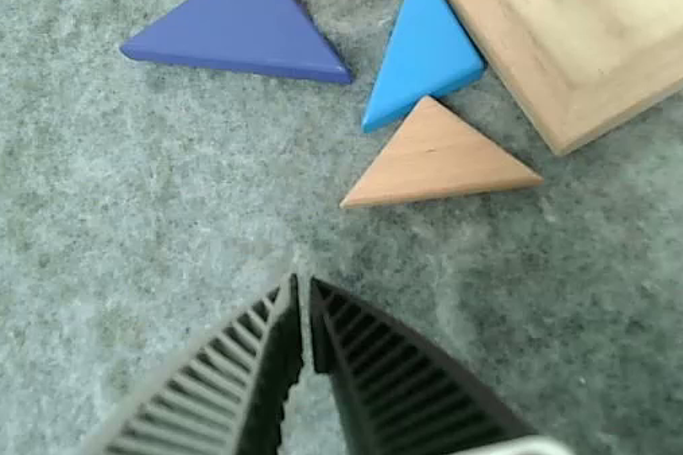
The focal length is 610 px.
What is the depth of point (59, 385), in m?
0.158
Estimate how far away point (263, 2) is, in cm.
16.2
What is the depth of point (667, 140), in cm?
14.0
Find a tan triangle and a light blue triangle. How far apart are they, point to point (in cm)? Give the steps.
Tan triangle: at (437, 156), depth ≈ 14.4 cm
Light blue triangle: at (431, 55), depth ≈ 15.2 cm
Gap across the image ≈ 2.5 cm
Depth gap = 15.2 − 14.4 = 0.8 cm
Distance = √(gap across the image² + depth gap²) = √(2.5² + 0.8²) = 2.6 cm
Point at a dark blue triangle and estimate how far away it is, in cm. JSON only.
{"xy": [243, 23], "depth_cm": 16.1}
